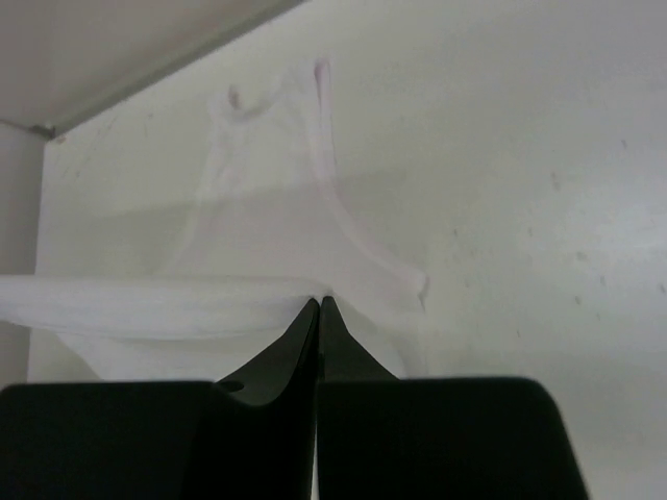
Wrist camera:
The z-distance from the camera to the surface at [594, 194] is 11 inches.
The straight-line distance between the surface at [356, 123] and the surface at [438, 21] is 4 inches.
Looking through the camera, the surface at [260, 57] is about 18 inches away.
